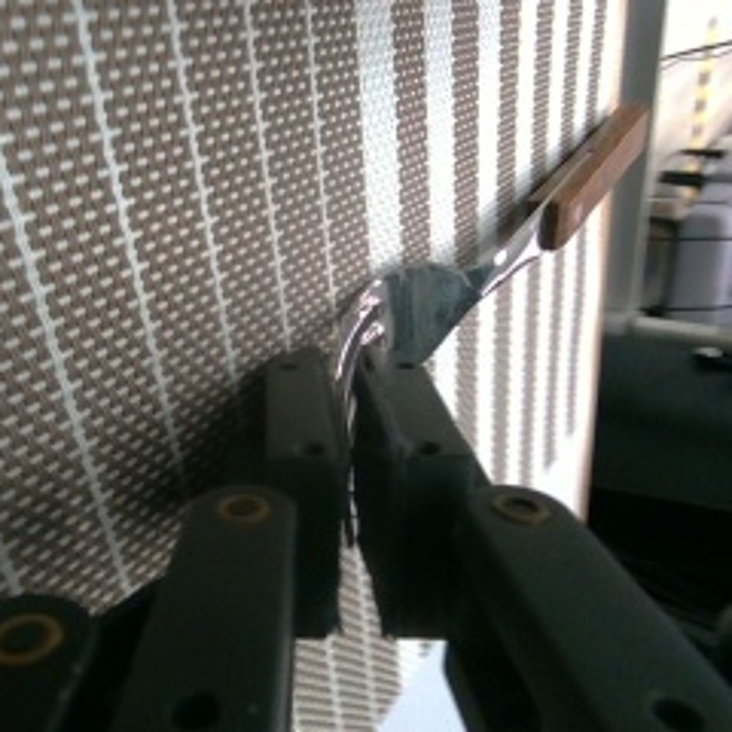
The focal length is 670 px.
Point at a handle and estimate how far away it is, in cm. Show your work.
Position in the image: (584, 178)
Edge pixels: (571, 155), (608, 191)
Span in pixels = sqrt((608 - 571)**2 + (191 - 155)**2) = 52 px
Physical span ~ 1.4 cm
Distance from the camera = focal length * physical span / span in pixels = 670 * 1.4 / 52 = 18.0 cm
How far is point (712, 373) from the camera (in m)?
1.76
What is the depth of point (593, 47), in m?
0.19
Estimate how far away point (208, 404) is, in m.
0.09
